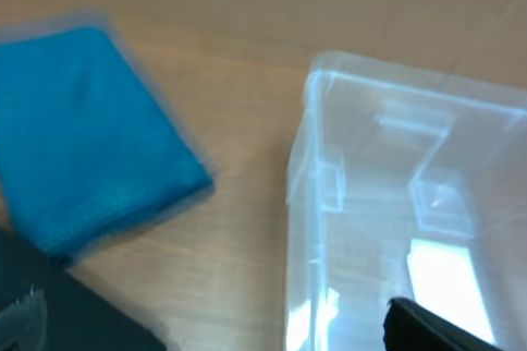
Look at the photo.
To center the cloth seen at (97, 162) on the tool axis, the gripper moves 12 cm left and 7 cm down.
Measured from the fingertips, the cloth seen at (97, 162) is 31 cm away.
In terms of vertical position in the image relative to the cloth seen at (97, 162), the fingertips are further down.
